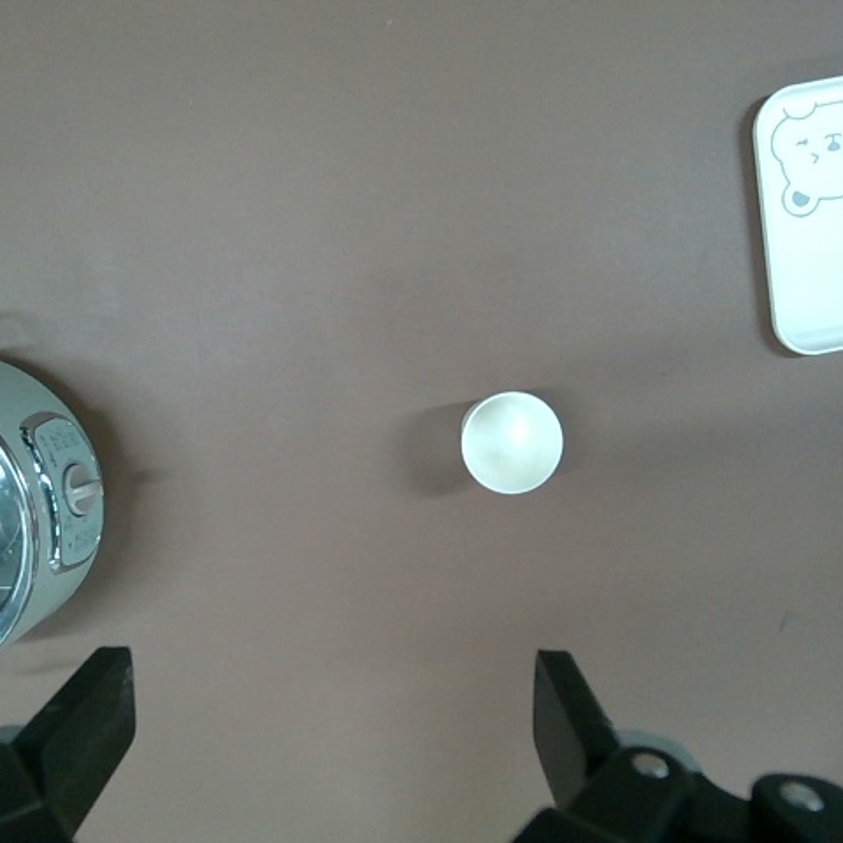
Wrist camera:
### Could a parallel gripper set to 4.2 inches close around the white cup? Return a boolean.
True

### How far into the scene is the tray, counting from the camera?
22.2 inches.

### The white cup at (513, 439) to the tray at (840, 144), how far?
14.8 inches.

